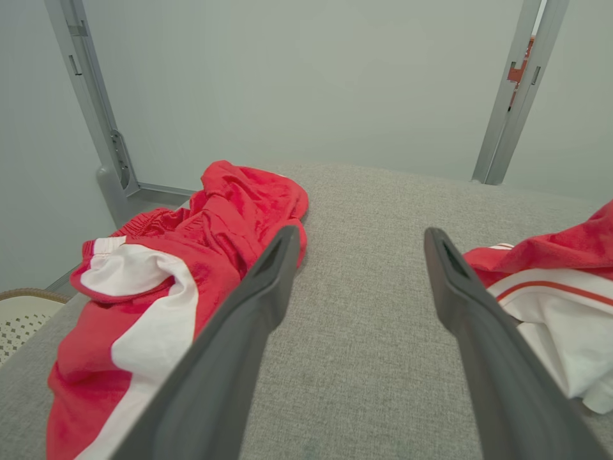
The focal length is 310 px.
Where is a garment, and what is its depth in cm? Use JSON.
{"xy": [157, 275], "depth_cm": 19.4}
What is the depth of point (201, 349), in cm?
6.3
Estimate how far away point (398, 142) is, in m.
0.735
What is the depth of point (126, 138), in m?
0.868
